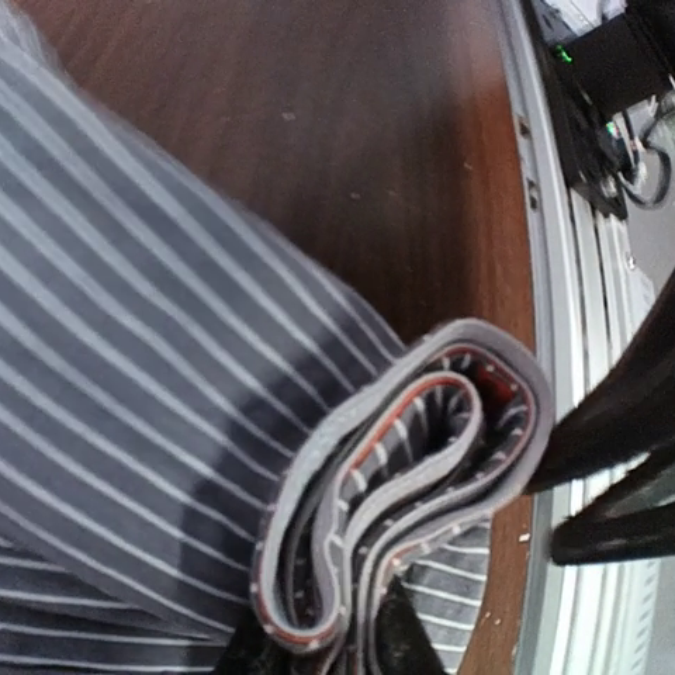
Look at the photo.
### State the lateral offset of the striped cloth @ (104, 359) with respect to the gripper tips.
Something like 0.038 m to the left.

